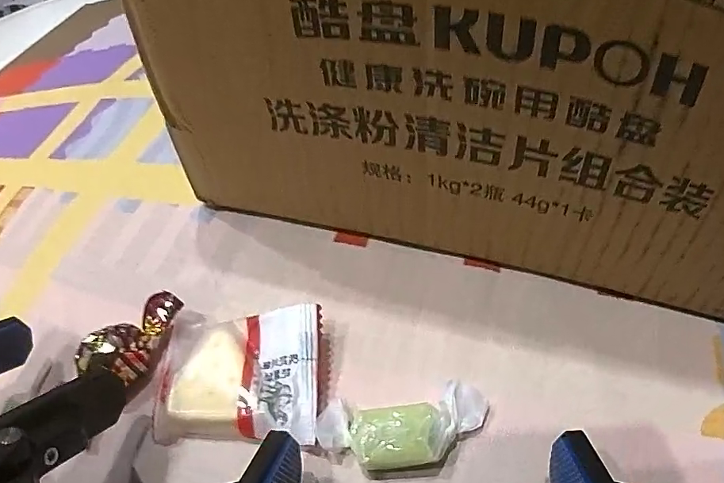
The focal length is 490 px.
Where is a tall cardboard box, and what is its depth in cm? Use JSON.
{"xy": [587, 37], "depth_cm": 9.2}
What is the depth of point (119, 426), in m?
0.138
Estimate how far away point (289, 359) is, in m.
0.142
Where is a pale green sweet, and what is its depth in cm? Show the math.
Location: (388, 438)
Endpoints: (351, 442), (432, 433)
Size in pixels = sqrt((432 - 351)^2 + (442 - 433)^2) = 81 px
Real size ≈ 2.3 cm
Depth = focal length * real size / size in pixels = 490 * 2.3 / 81 = 13.9 cm
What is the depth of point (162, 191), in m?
0.203
